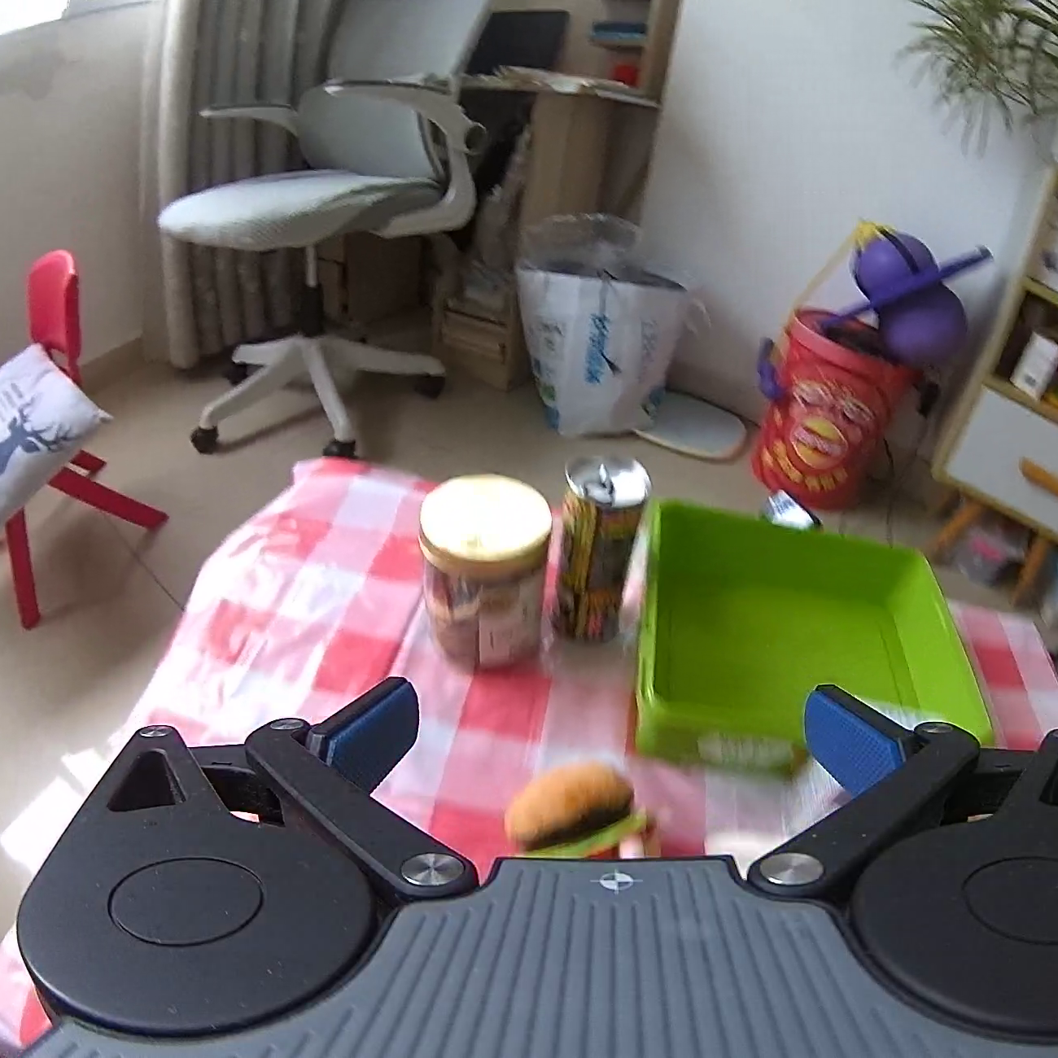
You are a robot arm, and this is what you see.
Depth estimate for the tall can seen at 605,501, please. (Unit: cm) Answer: 36.7
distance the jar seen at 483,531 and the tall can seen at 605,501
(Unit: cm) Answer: 7.5
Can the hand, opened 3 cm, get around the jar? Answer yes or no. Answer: no
